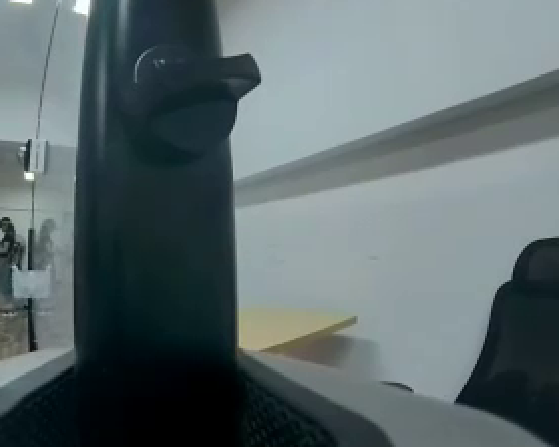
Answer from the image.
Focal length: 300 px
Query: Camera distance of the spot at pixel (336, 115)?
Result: 154cm
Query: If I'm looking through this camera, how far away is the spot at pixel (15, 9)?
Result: 168cm
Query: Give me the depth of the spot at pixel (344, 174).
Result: 161cm
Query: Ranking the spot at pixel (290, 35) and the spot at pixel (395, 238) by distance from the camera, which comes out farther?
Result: the spot at pixel (290, 35)
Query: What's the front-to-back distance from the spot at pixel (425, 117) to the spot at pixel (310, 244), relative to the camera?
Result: 56cm
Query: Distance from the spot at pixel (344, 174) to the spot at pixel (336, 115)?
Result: 29cm
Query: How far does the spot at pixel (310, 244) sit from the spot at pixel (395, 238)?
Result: 50cm
